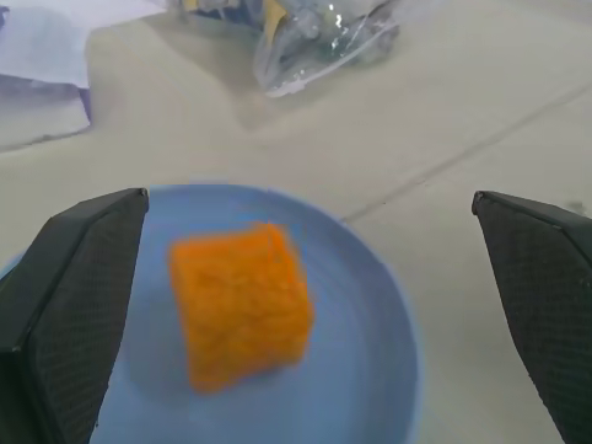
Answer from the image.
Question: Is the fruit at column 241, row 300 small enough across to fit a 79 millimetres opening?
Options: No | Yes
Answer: Yes

